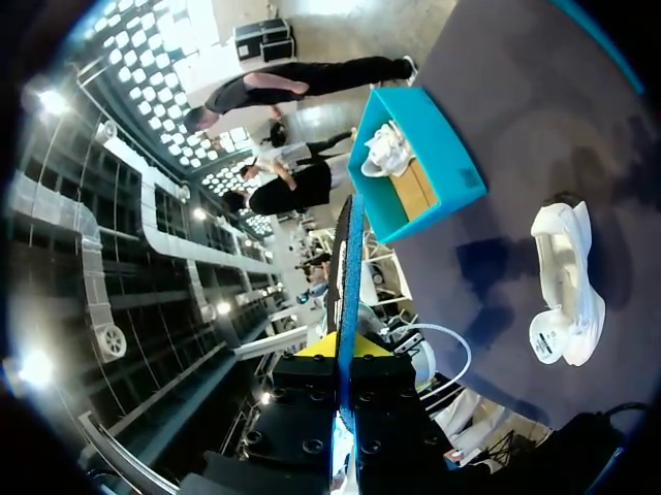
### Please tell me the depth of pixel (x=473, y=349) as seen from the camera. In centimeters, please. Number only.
56.2

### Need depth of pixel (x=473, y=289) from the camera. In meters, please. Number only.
0.512

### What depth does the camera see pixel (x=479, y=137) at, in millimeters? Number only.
327

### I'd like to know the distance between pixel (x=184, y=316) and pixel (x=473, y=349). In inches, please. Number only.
235.6

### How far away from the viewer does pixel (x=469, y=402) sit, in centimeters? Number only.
93.2

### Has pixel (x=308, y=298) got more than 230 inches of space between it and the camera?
No

